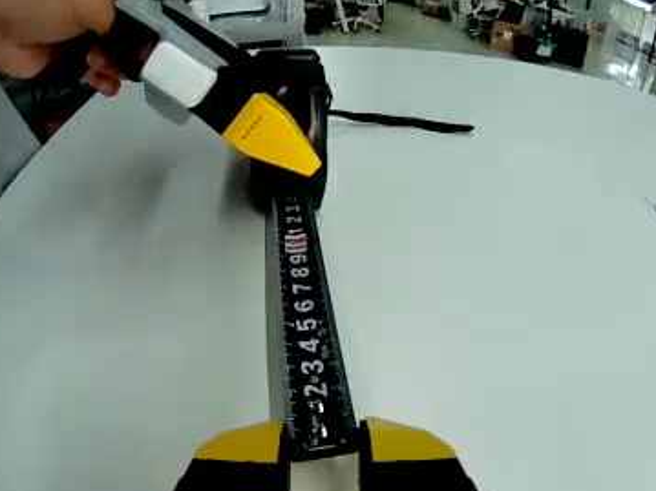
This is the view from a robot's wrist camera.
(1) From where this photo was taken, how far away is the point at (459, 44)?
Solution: 3950 mm
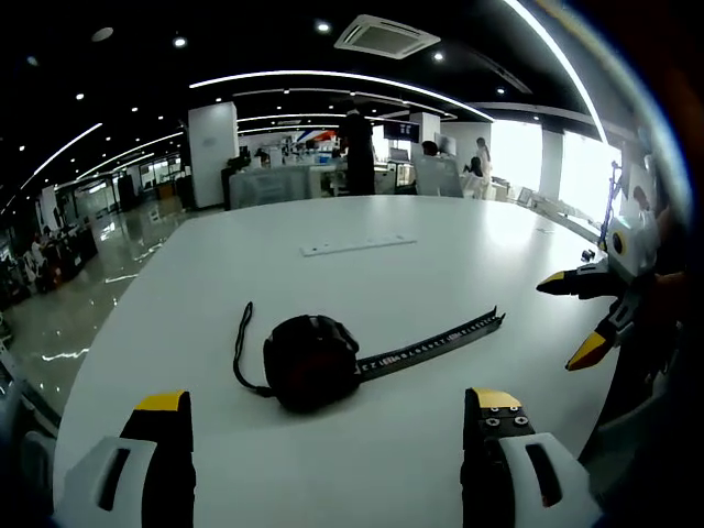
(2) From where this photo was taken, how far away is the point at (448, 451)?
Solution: 152 mm
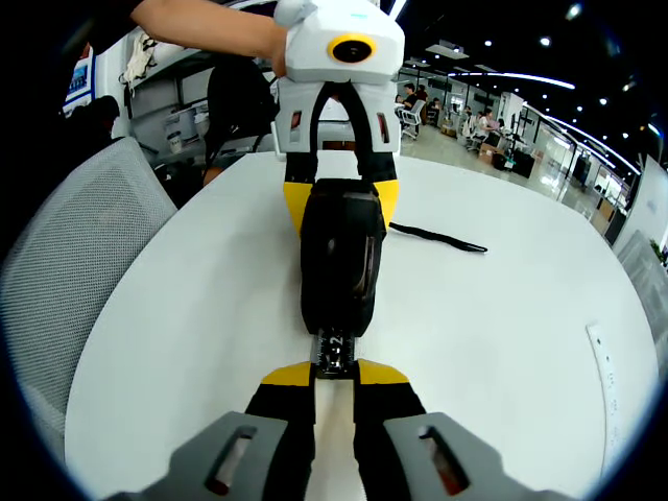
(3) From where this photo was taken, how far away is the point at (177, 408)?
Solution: 92 mm
